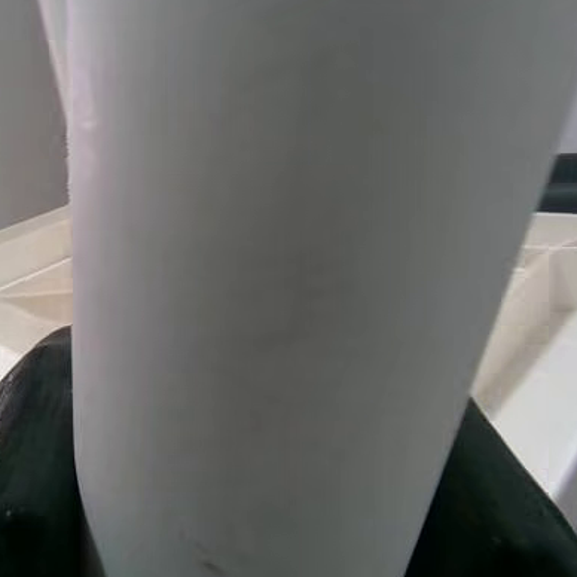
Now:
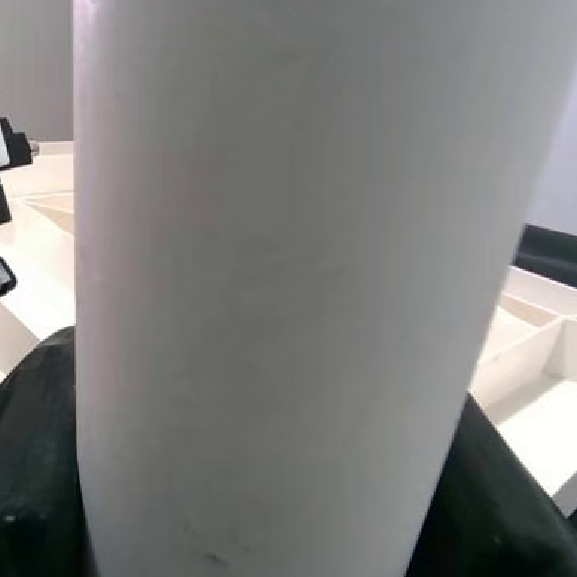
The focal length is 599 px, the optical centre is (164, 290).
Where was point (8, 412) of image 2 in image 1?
on the gripper
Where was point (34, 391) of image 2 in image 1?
on the gripper
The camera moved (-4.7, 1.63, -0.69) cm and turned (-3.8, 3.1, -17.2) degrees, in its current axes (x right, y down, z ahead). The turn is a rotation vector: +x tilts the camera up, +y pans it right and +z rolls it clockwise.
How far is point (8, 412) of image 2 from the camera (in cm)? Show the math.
Same point in image 1: it moves with the camera, so can't triangulate
Depth by eye ≈ 6.4 cm
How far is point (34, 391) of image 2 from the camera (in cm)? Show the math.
Same point in image 1: it moves with the camera, so can't triangulate
Depth by eye ≈ 6.7 cm
